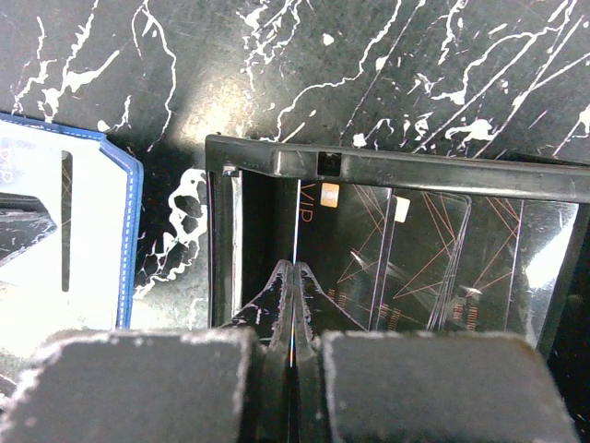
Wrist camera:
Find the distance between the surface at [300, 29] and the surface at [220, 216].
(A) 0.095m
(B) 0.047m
A
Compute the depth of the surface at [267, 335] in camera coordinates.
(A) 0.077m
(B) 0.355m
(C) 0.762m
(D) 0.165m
A
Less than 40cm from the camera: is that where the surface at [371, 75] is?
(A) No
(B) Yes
B
